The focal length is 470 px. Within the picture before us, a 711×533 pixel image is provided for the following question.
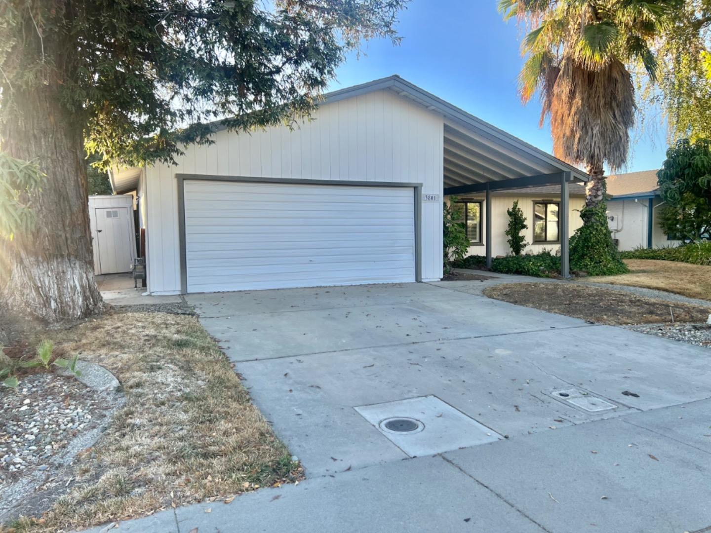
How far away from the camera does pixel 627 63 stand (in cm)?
1295

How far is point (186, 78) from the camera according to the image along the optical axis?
689cm

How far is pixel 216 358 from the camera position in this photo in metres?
5.29

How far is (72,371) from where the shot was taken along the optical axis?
4184mm

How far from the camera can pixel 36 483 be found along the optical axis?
289cm

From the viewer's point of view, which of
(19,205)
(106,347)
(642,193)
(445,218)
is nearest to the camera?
(19,205)

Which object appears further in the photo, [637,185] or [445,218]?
[637,185]

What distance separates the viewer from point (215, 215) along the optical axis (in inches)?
403

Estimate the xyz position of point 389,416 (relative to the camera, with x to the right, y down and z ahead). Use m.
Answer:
(0.28, 1.26, 3.95)

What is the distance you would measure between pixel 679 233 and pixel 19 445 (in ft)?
70.6

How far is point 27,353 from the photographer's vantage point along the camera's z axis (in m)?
4.82

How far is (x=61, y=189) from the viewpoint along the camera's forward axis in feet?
21.1

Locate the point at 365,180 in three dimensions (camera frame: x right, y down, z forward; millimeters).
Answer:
(234, -2095, 11492)

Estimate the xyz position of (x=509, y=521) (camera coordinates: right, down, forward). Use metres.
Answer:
(0.83, 1.38, 2.55)

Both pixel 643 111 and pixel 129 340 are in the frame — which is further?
pixel 643 111

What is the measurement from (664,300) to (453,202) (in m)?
6.06

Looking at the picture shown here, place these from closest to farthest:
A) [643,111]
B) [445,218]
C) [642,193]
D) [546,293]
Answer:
[546,293]
[445,218]
[643,111]
[642,193]

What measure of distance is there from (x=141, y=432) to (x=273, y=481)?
1.19 m

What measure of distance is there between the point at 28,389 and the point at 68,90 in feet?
13.3

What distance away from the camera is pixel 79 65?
6406mm

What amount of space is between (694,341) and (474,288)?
4.98 meters

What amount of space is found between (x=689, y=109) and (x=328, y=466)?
1819 cm

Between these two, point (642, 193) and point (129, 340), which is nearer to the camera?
point (129, 340)
